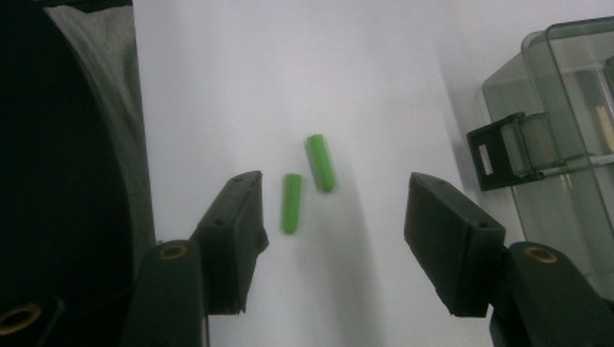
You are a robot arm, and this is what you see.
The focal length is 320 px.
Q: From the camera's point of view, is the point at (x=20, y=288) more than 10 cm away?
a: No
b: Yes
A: b
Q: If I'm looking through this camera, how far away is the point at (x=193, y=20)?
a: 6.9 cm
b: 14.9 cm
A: b
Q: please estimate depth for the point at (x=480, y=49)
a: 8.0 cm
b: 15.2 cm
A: b
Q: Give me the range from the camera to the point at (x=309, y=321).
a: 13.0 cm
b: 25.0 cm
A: a
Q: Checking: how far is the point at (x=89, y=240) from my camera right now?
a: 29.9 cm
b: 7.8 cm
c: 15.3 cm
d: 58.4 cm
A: c
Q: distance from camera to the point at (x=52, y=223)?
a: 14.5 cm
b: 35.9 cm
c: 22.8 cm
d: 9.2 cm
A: a
